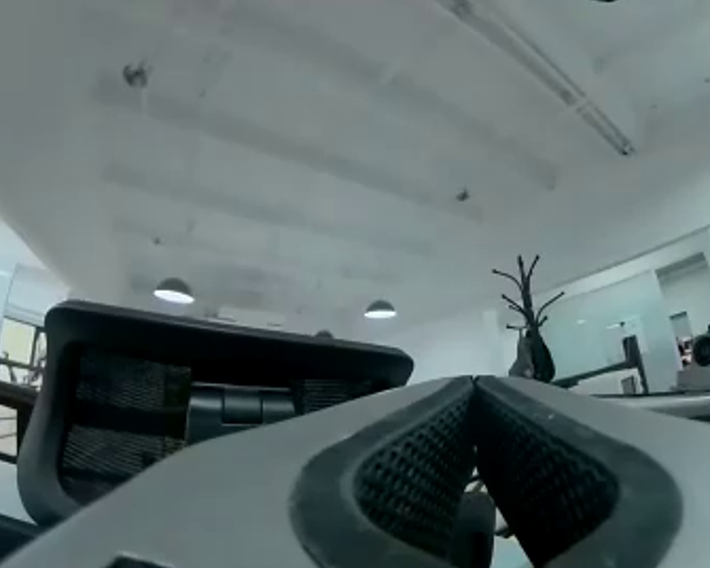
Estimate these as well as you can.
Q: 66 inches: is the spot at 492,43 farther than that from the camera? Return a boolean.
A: true
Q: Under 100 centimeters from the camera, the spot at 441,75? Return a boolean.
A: false
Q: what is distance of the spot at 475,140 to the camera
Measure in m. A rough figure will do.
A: about 3.74 meters
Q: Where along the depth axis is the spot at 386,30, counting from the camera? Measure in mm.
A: about 2431 millimeters
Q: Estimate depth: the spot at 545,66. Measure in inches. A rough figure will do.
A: about 89 inches
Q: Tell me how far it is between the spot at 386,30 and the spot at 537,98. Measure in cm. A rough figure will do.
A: about 192 centimeters
